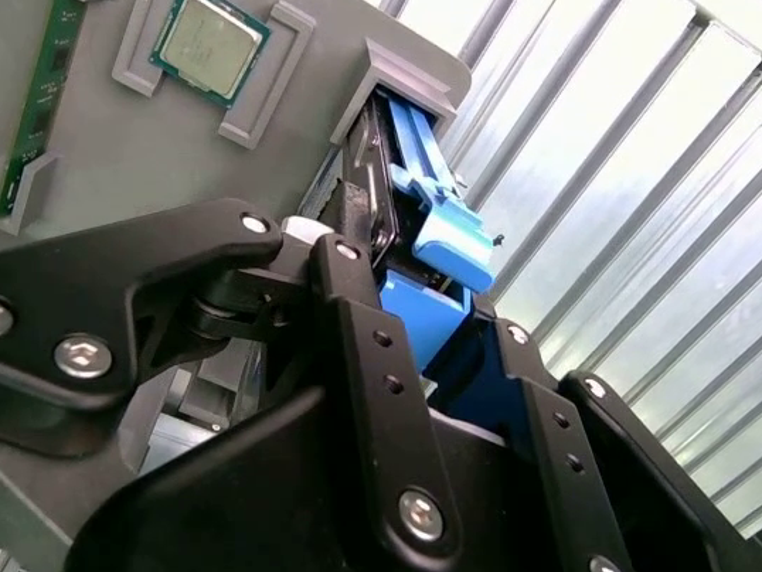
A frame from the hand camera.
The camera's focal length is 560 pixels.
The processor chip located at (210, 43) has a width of thirty-six millimetres.
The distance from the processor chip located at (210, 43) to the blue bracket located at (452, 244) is one hundred fifty-four millimetres.
